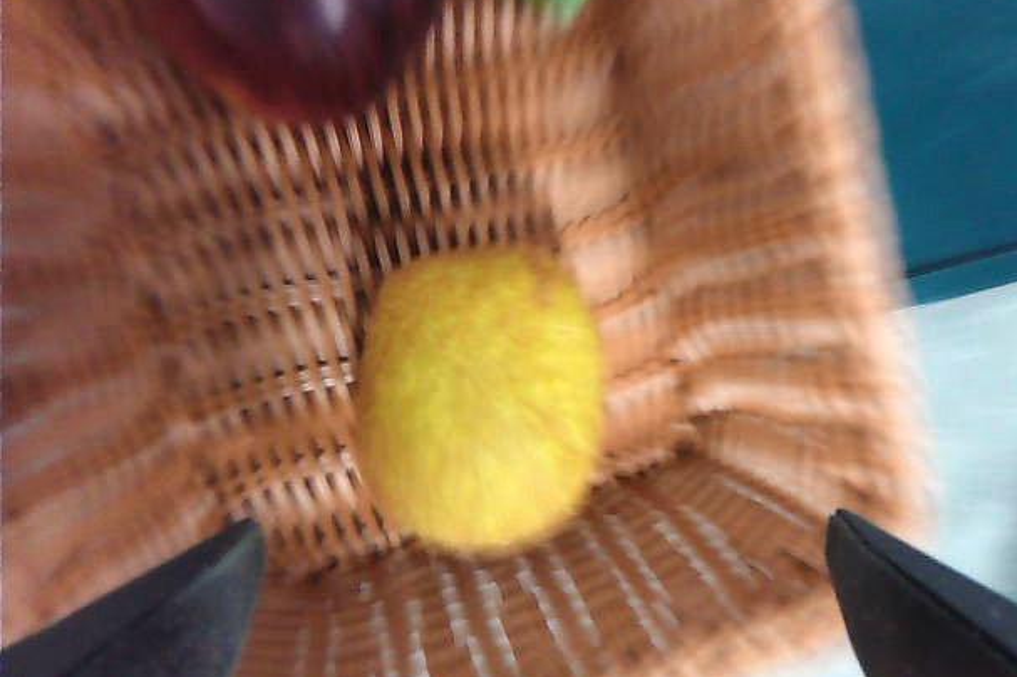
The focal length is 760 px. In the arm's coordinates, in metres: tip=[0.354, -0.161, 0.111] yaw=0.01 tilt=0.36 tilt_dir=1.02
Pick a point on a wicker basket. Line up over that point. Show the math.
Wicker basket: at (198, 252)
Where the gripper would land: (522, 490)
Offset right in the picture ~ -0.069 m
Offset up in the picture ~ 0.051 m
Picture right, in the arm's axes = (cos(yaw), sin(yaw)) = (cos(0.01), sin(0.01)) = (1.000, 0.010)
Picture up, in the arm's axes = (-sin(yaw), cos(yaw)) = (-0.010, 1.000)
Move = offset right * picture right + offset up * picture up = -0.069 * (1.000, 0.010) + 0.051 * (-0.010, 1.000) = (-0.070, 0.050) m
New position = tip + move = (0.354, -0.161) + (-0.070, 0.050) = (0.284, -0.111) m
Distance to move = sqrt((-0.070)**2 + 0.050**2) = 0.086 m
Already lined up (within 0.02 m)? 0.086 >= 0.02, so no
